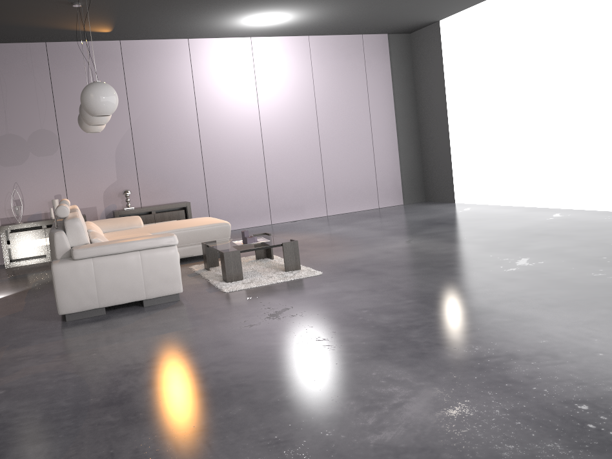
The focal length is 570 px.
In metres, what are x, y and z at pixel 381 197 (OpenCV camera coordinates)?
(1.33, -0.57, 10.02)

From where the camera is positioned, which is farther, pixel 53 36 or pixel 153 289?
pixel 53 36

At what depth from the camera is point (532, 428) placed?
2.06 meters

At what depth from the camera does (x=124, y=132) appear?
829cm

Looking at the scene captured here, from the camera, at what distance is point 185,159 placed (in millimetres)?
8664

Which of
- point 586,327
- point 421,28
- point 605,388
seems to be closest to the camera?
point 605,388

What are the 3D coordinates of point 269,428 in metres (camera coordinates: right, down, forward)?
(-0.14, 0.77, 2.26)

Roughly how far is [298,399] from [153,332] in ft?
5.18

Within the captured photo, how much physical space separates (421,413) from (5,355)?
2681 mm

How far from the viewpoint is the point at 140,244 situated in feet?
14.4

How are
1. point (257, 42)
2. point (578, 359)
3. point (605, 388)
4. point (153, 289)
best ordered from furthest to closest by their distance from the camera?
1. point (257, 42)
2. point (153, 289)
3. point (578, 359)
4. point (605, 388)

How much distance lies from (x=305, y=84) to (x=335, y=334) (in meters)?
6.69

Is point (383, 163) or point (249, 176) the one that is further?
point (383, 163)

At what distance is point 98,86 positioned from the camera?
4663 mm

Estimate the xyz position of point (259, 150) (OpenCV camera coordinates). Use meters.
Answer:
(-0.75, -1.27, 9.10)

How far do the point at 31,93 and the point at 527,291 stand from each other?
697 cm

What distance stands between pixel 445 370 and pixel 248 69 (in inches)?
284

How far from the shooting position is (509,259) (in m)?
4.83

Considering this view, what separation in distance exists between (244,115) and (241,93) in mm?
346

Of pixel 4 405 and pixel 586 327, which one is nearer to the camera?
pixel 4 405

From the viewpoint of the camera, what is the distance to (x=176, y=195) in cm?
865

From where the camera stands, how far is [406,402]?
2359 millimetres

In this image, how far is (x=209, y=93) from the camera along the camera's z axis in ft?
28.6
